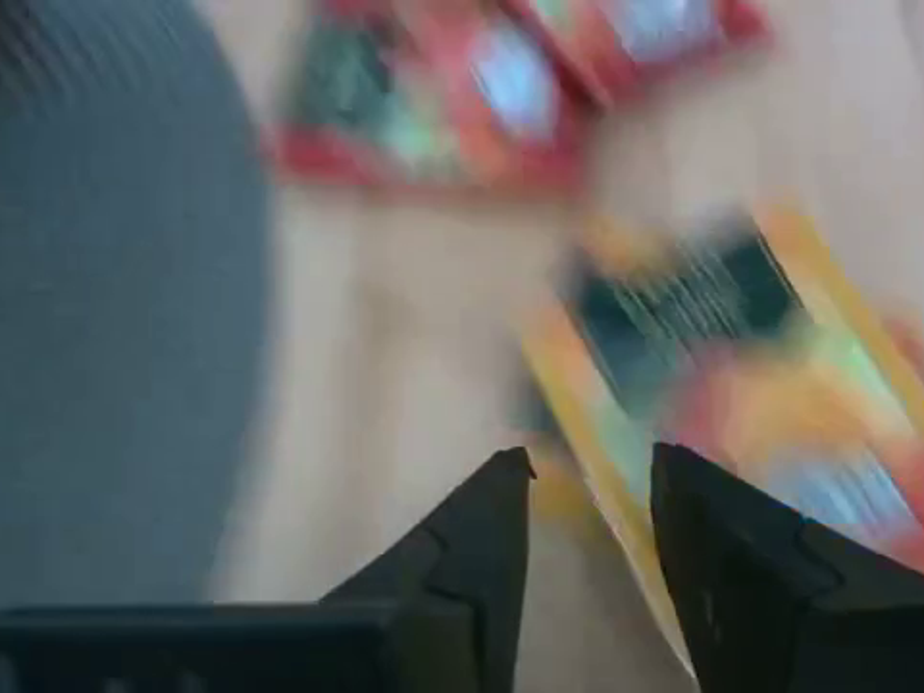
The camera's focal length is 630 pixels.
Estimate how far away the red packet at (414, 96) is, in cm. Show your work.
True span ≈ 7.2 cm
Endpoints: (292, 90), (575, 105)
Span in the image = √((575 − 292)² + (105 − 90)²) = 283 px
Distance from the camera = focal length × true span / span in the image = 630 × 7.2 / 283 = 16.0 cm
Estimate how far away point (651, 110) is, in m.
0.159
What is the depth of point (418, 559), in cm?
6.6
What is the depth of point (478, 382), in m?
0.130
